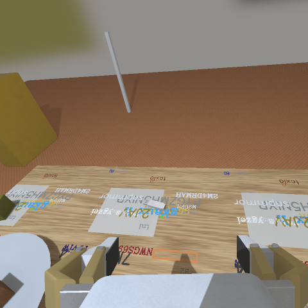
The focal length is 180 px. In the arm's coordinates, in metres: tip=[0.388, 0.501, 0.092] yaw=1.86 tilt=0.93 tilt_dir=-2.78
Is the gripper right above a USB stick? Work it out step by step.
USB stick: at (155, 204)
Going straight down, the gripper lands at: (189, 300)
Offset right in the image ≈ -0.066 m
Offset up in the image ≈ 0.168 m
Image right, in the arm's axes = (cos(yaw), sin(yaw)) = (cos(1.86), sin(1.86)) = (-0.285, 0.958)
Image up, in the arm's axes = (-sin(yaw), cos(yaw)) = (-0.958, -0.285)
Move = offset right * image right + offset up * image up = -0.066 * (-0.285, 0.958) + 0.168 * (-0.958, -0.285) = (-0.142, -0.111) m
Goal = tip + move = (0.388, 0.501) + (-0.142, -0.111) = (0.246, 0.390) m
Distance to move = sqrt((-0.142)^2 + (-0.111)^2) = 0.180 m
Lined up (within 0.02 m)? 0.180 >= 0.02, so no
